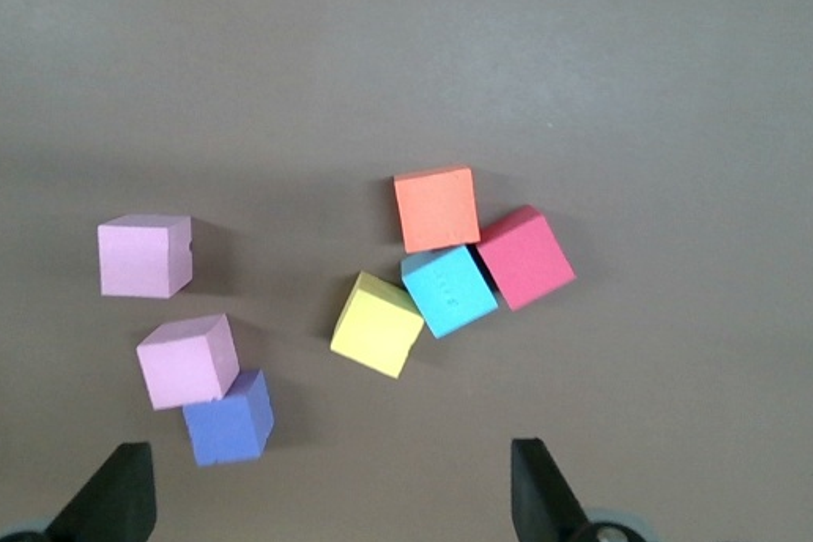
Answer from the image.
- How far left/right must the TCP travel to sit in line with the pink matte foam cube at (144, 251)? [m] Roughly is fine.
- left: 0.17 m
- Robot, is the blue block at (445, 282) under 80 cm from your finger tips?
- yes
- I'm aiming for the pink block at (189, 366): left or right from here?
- left
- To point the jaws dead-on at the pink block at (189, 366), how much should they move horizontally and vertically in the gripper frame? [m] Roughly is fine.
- left: 0.14 m, down: 0.10 m
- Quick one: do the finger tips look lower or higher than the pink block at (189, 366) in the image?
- lower
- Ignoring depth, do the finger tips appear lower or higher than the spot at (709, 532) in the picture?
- higher
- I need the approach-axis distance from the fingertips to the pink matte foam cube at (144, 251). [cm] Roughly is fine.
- ~34 cm
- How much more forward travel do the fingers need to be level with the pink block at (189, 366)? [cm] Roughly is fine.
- ~35 cm
